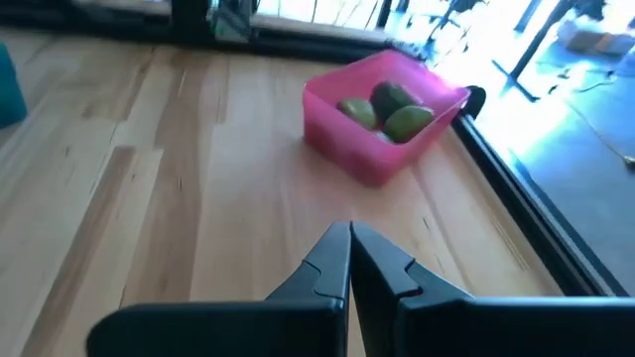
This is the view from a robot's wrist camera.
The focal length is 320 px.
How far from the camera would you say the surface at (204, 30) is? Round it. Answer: 18 inches.
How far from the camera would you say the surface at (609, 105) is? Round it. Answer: 116 inches.
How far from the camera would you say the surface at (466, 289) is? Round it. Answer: 11 inches.
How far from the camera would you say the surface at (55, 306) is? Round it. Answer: 8 inches.
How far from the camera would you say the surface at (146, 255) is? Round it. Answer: 9 inches.
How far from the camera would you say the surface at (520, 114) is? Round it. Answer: 98 inches.
